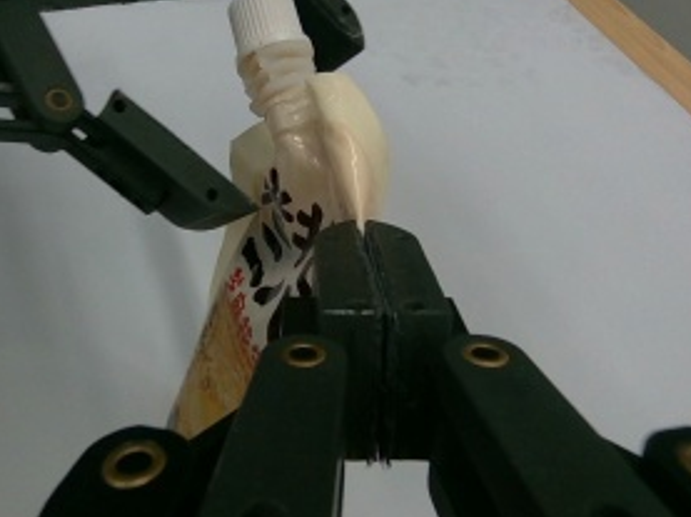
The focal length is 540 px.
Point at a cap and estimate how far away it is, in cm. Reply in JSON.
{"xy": [265, 18], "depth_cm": 10.3}
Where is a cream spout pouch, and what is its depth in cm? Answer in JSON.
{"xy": [308, 158], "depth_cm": 10.0}
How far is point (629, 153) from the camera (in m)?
0.344
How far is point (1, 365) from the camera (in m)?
0.220
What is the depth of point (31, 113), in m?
0.114
